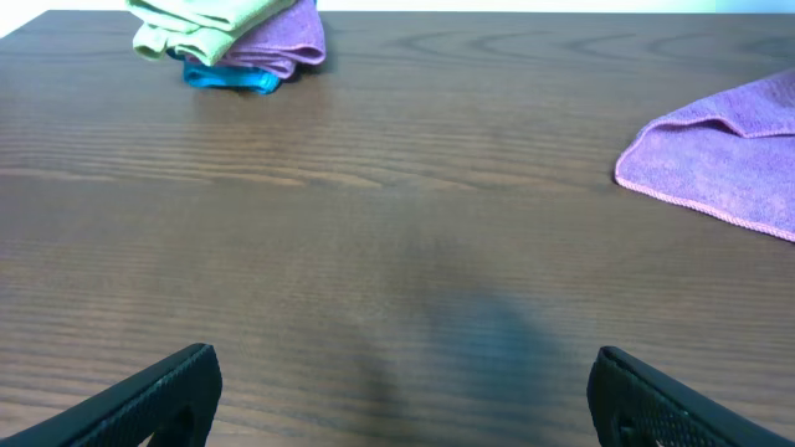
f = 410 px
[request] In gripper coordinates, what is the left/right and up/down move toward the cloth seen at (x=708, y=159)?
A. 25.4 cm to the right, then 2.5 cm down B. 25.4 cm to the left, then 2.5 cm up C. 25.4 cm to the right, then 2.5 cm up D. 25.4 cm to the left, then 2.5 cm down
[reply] A.
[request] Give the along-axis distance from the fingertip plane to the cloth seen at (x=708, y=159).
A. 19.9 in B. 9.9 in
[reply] B.
